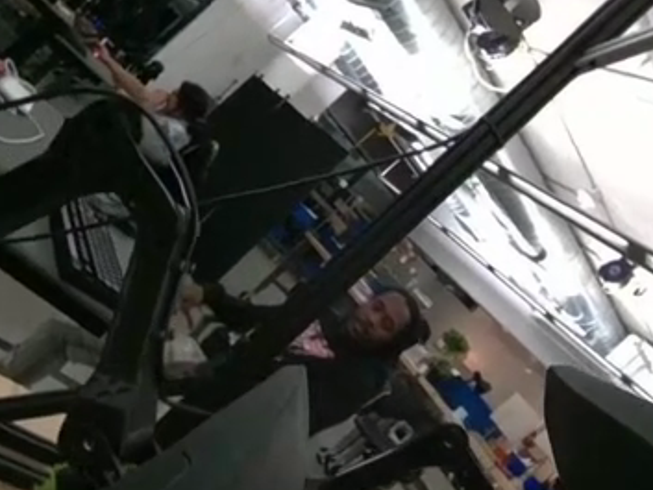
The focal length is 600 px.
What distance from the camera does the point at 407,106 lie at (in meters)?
5.434

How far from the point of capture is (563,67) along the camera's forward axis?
2.350 feet

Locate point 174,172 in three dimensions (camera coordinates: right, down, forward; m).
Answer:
(-0.135, -0.064, 0.552)

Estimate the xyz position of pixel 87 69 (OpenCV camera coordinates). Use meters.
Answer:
(-1.325, -0.976, 3.484)

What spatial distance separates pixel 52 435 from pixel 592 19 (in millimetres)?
860

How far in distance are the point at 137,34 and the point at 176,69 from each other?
40.2 cm

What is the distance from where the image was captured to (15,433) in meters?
0.723

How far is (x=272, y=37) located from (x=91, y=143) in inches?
206.41

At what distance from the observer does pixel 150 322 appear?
0.503 metres

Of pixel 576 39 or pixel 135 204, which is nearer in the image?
pixel 135 204

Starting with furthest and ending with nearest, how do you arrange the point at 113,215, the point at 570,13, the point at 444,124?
the point at 444,124 → the point at 570,13 → the point at 113,215

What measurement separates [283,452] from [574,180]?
5.432 meters

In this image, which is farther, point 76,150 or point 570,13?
point 570,13

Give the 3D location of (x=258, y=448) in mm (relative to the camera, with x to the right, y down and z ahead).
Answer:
(-8, 25, 74)

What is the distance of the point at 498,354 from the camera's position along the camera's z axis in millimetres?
5269

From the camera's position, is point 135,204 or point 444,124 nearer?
point 135,204

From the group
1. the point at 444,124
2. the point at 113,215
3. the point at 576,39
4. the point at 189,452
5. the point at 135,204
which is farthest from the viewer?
the point at 444,124

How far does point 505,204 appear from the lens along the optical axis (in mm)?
5493

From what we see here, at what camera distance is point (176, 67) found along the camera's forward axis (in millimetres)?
5343

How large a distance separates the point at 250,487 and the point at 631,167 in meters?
4.677

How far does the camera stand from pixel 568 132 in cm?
460.9

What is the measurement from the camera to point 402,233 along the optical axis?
2.421 feet

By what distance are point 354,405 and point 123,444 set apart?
1.461 m
